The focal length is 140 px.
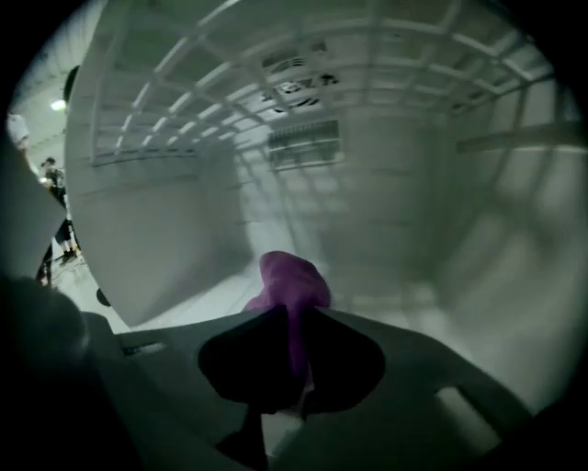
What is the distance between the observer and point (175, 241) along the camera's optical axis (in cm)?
17.8

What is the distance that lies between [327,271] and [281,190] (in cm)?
13.9

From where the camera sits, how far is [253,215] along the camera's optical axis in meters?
0.215

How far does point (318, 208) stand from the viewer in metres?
0.178

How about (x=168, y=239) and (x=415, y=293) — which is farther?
(x=168, y=239)

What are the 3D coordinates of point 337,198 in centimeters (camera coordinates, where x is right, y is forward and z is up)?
(5.4, 16.5, 4.9)

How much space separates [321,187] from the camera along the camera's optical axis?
166mm

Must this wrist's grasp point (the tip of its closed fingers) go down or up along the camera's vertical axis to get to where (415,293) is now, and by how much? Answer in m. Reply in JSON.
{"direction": "down", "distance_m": 0.023}

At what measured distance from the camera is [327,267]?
208mm

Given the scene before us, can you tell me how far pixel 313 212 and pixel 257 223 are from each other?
0.092m

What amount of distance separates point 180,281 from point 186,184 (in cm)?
15.7

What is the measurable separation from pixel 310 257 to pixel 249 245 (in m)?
0.112

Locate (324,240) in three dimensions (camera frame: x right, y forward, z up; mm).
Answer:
(43, 193, -4)

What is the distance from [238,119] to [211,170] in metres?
0.096

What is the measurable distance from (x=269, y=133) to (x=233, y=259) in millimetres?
228

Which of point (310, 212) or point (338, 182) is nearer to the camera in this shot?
point (338, 182)

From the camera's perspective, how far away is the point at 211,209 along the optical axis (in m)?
0.237

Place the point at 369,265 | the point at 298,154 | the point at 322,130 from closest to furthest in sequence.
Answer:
the point at 322,130 < the point at 298,154 < the point at 369,265

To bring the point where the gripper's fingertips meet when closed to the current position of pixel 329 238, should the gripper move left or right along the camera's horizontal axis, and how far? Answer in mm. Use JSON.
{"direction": "right", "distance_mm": 56}

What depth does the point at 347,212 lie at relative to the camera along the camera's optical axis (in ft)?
0.550

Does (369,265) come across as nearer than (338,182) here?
No

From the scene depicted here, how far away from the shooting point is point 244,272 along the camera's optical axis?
0.239 m

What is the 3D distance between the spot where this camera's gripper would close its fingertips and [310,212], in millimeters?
120

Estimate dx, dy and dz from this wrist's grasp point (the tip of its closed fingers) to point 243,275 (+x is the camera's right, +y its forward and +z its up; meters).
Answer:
(-0.084, 0.127, -0.014)

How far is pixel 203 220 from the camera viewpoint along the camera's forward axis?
22.8cm

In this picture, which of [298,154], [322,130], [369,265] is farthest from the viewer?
[369,265]

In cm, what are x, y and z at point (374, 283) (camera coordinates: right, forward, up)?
(11.2, 17.4, -6.5)
